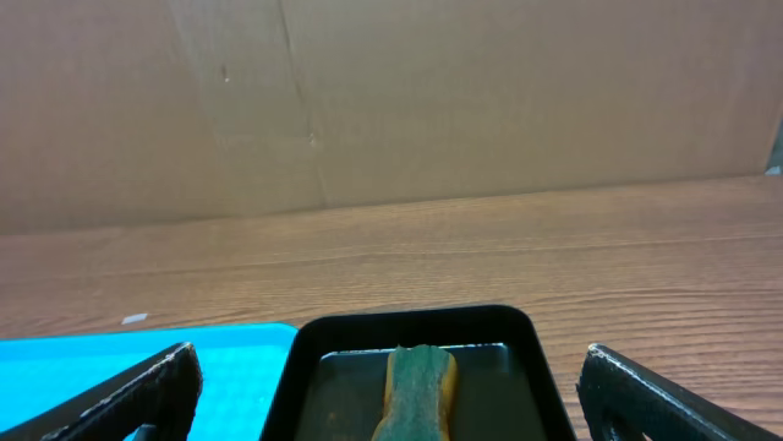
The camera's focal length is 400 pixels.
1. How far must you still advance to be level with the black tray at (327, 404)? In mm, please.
The black tray at (327, 404): 147 millimeters.
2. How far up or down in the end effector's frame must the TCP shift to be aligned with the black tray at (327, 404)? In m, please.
It's 0.187 meters down in the gripper's frame.
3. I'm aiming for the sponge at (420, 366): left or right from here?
Pretty sure it's right.
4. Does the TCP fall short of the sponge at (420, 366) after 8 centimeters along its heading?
Yes.
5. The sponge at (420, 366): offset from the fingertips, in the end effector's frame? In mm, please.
The gripper should go 23 millimeters to the right, 152 millimeters down and 152 millimeters forward.
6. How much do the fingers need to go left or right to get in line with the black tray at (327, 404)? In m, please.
Estimate: 0.048 meters to the left.
